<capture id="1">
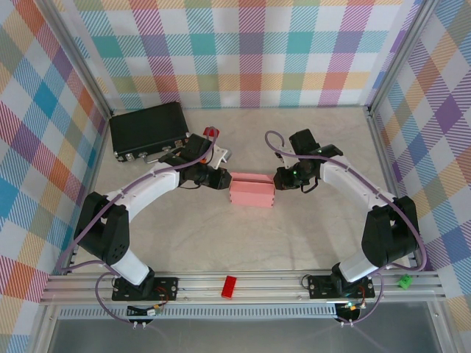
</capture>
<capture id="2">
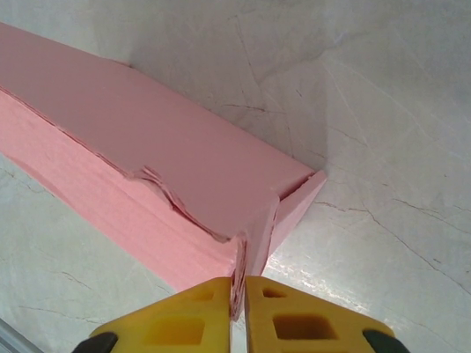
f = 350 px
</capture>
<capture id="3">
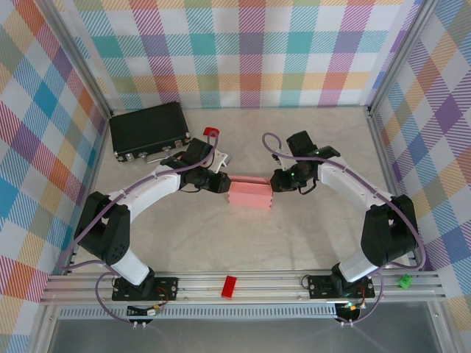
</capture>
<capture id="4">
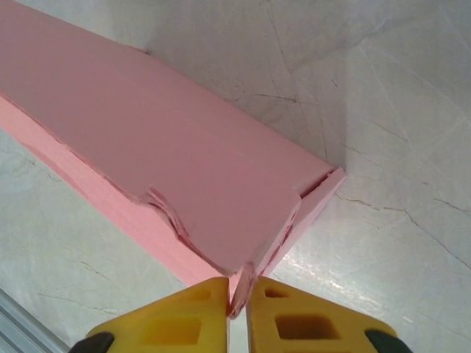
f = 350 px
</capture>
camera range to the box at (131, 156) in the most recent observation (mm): 94
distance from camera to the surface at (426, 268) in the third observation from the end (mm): 187
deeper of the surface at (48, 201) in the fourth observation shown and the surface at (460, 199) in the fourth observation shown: surface at (48, 201) in the fourth observation shown
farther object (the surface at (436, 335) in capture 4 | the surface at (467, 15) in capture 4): surface at (436, 335) in capture 4
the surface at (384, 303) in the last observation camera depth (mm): 194
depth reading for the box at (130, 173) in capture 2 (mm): 96
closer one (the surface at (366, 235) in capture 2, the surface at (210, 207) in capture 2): surface at (210, 207) in capture 2
